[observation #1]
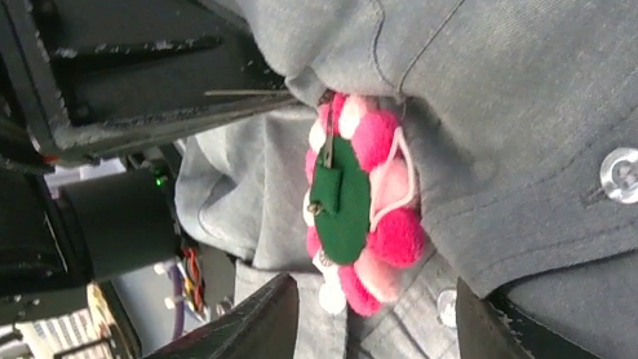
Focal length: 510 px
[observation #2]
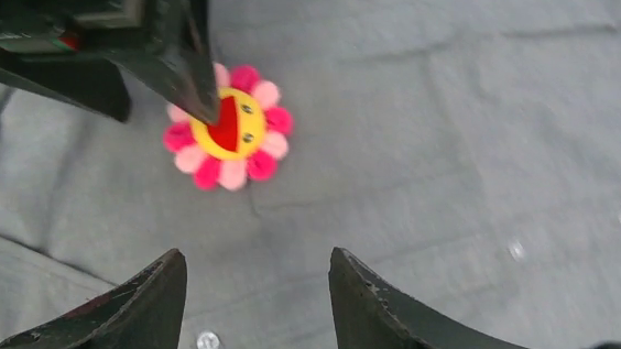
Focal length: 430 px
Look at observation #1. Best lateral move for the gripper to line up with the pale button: right.
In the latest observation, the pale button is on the left.
